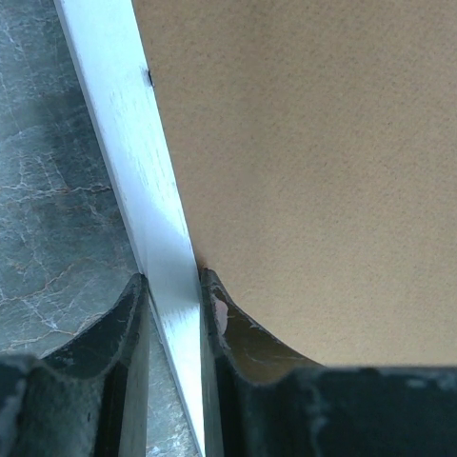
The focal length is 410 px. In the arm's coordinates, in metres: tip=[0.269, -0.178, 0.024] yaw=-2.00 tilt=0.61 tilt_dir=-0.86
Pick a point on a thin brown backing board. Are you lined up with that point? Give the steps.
Thin brown backing board: at (371, 118)
Going straight down, the gripper lands at: (167, 269)
Error right in the image ≈ 0.078 m
Error up in the image ≈ 0.055 m
Image right, in the arm's axes = (cos(yaw), sin(yaw)) = (cos(-2.00), sin(-2.00)) = (-0.416, -0.909)
Image up, in the arm's axes = (-sin(yaw), cos(yaw)) = (0.909, -0.416)
Move = error right * image right + error up * image up = 0.078 * (-0.416, -0.909) + 0.055 * (0.909, -0.416) = (0.018, -0.094) m
Target = tip + move = (0.269, -0.178) + (0.018, -0.094) = (0.287, -0.272) m
Distance to move = sqrt(0.018^2 + (-0.094)^2) = 0.096 m
Lined up (within 0.02 m)? 0.096 >= 0.02, so no
